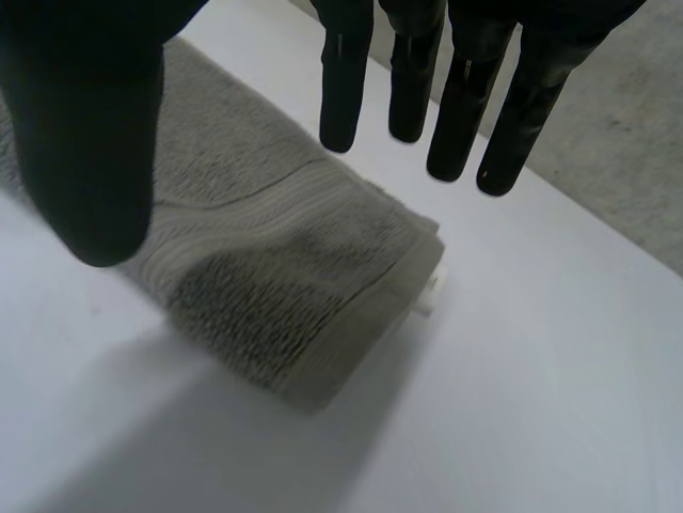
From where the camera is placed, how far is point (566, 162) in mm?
597

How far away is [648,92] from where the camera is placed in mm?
522

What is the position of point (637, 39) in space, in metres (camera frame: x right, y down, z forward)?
(0.366, -0.261, 0.509)

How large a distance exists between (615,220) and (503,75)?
0.853ft

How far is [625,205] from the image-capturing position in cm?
57.9

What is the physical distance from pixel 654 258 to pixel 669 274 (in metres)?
0.03

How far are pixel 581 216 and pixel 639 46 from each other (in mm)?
215

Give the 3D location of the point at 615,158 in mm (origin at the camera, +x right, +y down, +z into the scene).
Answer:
(376, -128, 565)

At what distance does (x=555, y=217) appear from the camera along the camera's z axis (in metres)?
0.53

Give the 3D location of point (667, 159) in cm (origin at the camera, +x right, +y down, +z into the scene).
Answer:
(42.6, -12.0, 53.8)

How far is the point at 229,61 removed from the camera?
0.48 meters

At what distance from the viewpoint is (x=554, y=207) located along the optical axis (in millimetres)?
553

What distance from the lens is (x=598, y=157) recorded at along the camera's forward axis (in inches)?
22.60

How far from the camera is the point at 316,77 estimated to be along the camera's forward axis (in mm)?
547

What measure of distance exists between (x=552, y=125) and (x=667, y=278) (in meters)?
0.25

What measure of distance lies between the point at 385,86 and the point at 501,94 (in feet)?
0.55

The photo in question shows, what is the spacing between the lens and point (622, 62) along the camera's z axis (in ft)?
1.72

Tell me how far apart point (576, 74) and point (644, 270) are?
272 millimetres
